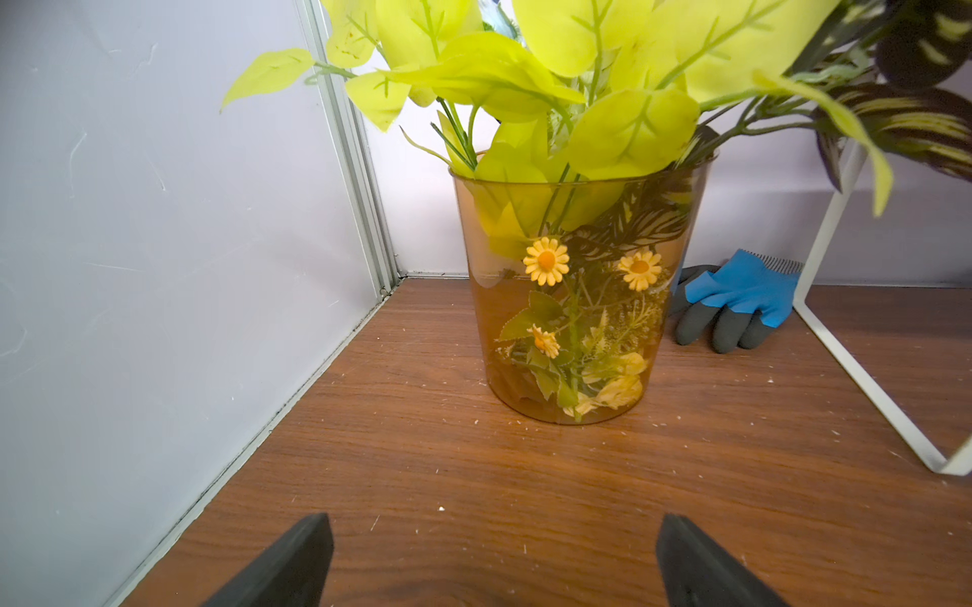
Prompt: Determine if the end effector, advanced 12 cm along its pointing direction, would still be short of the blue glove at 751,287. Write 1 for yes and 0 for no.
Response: 1

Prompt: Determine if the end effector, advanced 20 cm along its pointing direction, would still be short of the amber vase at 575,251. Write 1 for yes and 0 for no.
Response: 0

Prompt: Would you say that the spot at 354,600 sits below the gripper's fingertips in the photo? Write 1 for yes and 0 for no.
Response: 1

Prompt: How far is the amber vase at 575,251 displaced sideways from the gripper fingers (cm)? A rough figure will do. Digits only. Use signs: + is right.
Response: +5

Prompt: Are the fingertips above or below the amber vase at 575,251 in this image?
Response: below

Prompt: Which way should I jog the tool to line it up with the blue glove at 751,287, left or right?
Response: right

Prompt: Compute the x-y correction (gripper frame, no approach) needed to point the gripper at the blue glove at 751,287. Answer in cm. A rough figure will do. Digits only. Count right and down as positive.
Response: +26, +3

